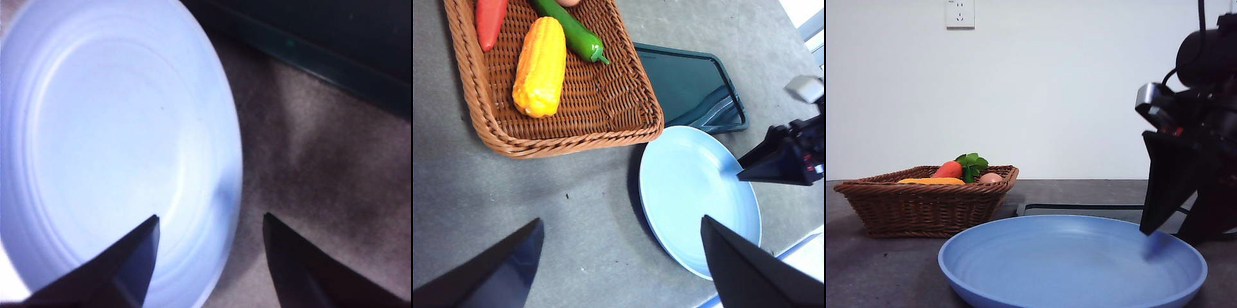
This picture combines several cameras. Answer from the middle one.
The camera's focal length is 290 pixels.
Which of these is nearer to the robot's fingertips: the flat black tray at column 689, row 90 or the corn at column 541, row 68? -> The corn
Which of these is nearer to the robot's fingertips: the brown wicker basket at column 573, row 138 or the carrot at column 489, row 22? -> The brown wicker basket
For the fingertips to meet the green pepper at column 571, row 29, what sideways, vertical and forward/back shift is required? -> Left by 6.4cm, up by 8.9cm, forward by 27.9cm
